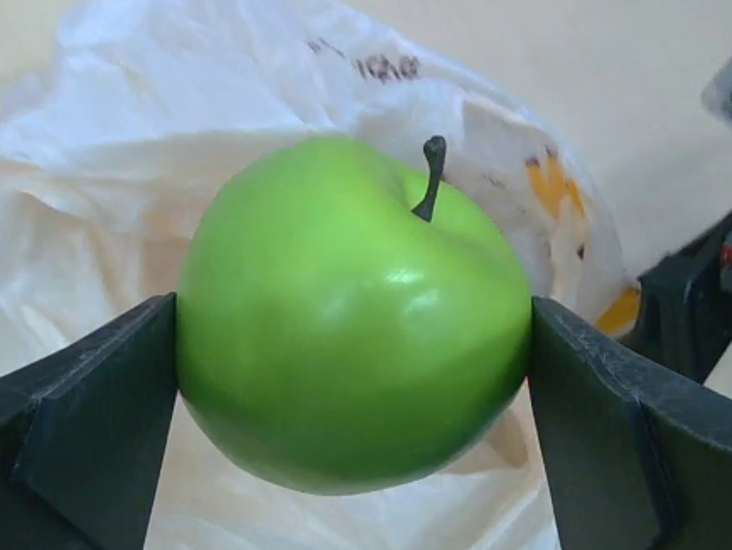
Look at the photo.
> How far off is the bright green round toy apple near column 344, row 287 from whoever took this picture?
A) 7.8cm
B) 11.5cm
B
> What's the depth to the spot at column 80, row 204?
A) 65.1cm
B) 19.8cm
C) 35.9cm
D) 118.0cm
B
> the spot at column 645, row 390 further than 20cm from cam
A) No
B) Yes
A
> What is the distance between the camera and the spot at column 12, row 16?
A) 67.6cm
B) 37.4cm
B
